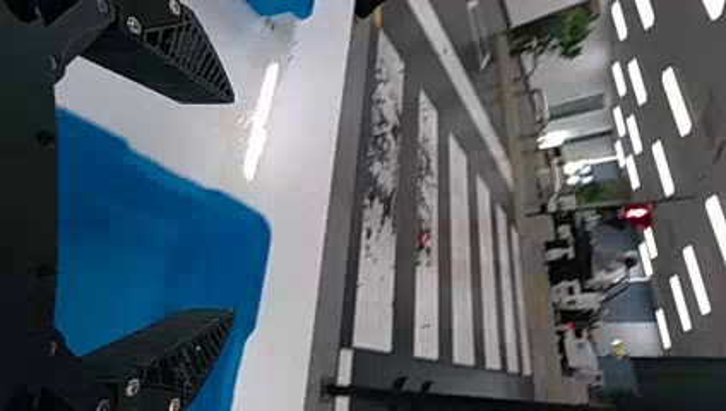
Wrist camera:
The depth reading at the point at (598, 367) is 5.77 m.
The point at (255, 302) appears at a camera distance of 0.37 m.
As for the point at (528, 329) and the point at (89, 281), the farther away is the point at (528, 329).
